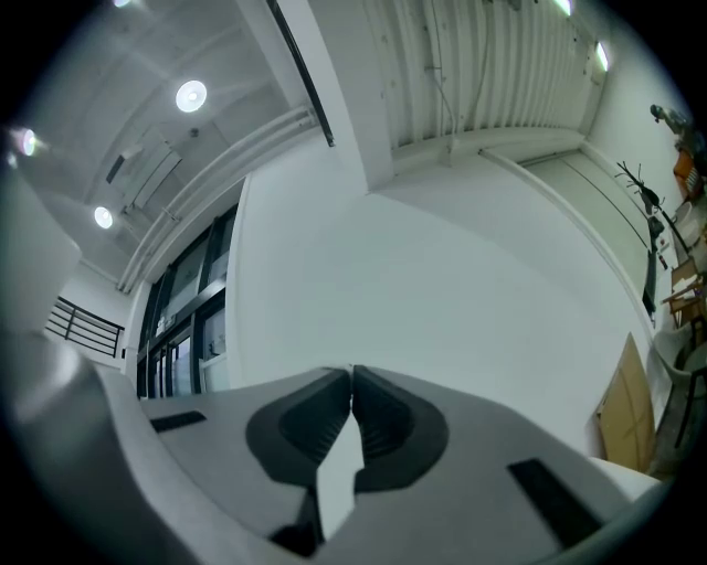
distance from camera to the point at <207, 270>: 72.2 inches
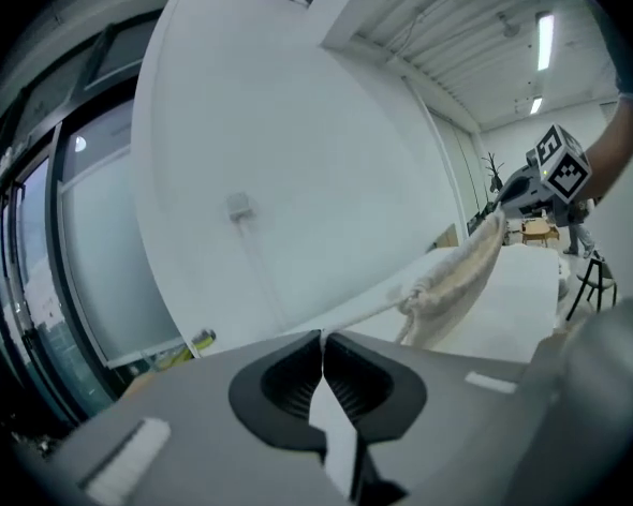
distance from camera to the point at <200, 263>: 19.6 inches
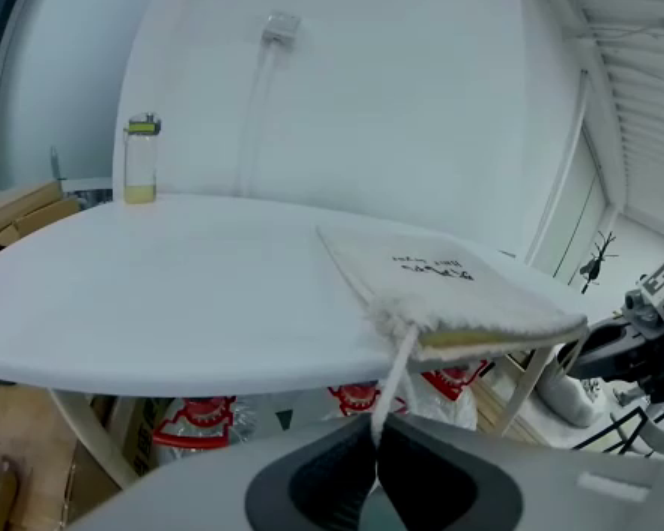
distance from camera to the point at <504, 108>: 31.6 inches
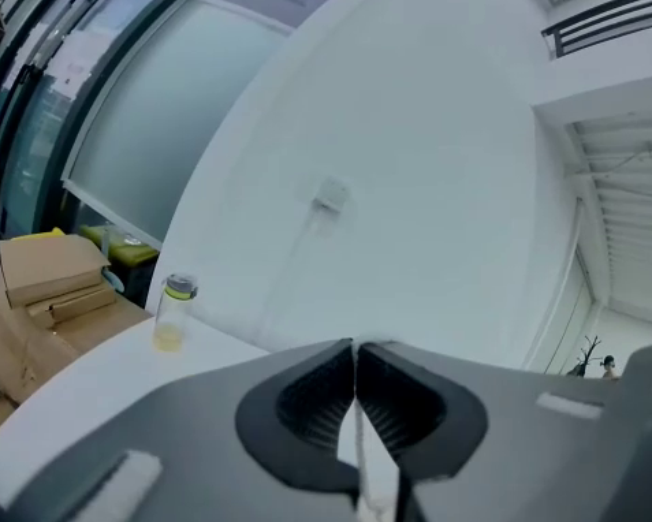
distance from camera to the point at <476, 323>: 33.3 inches
